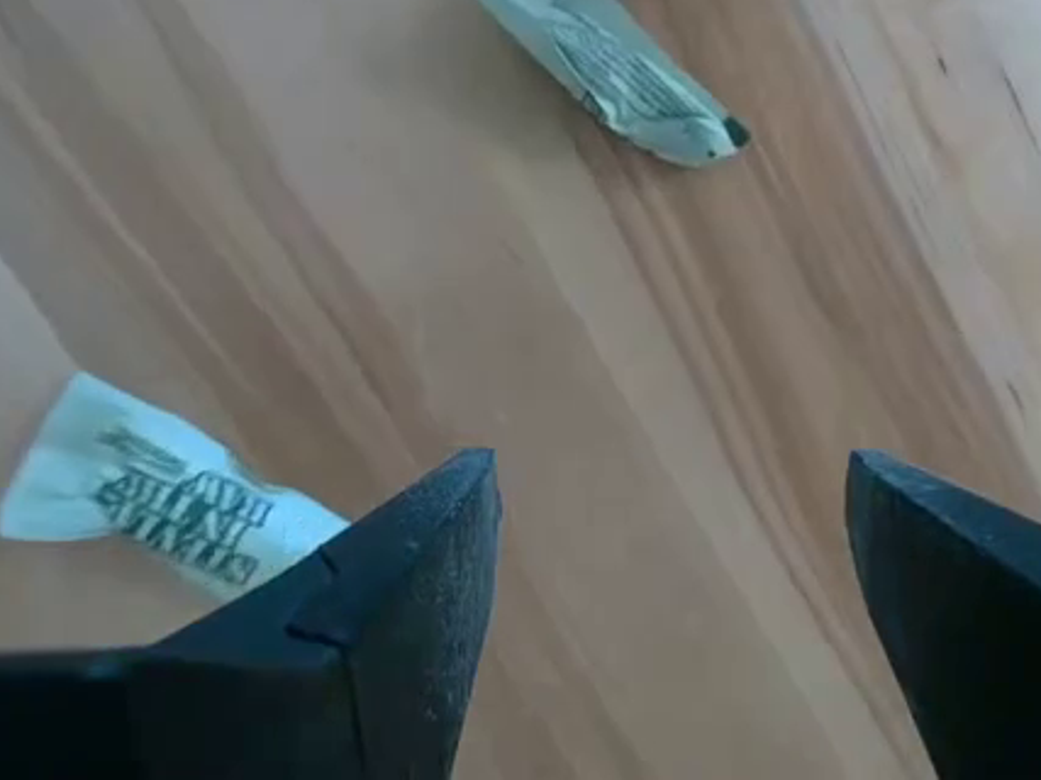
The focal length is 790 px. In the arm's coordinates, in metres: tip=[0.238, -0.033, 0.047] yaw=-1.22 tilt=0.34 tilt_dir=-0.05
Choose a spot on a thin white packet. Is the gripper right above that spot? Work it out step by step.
Thin white packet: at (564, 20)
Where the gripper would land: (620, 415)
Error right in the picture ≈ -0.013 m
Error up in the picture ≈ 0.080 m
Picture right, in the arm's axes = (cos(yaw), sin(yaw)) = (cos(-1.22), sin(-1.22)) = (0.344, -0.939)
Picture up, in the arm's axes = (-sin(yaw), cos(yaw)) = (0.939, 0.344)
Move = error right × picture right + error up × picture up = -0.013 × (0.344, -0.939) + 0.080 × (0.939, 0.344) = (0.071, 0.040) m
Target = tip + move = (0.238, -0.033) + (0.071, 0.040) = (0.309, 0.007) m
Distance to move = √(0.071² + 0.040²) = 0.081 m
Lined up (within 0.02 m)? 0.081 ≥ 0.02, so no
